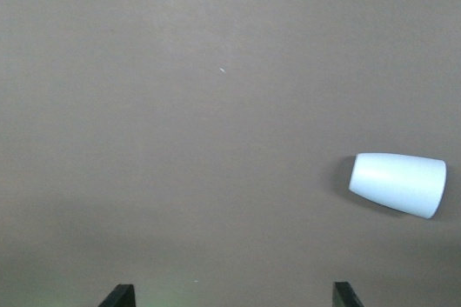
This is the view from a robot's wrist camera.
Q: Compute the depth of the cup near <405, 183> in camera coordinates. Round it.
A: about 42 cm
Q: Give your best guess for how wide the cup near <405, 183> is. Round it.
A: about 7 cm
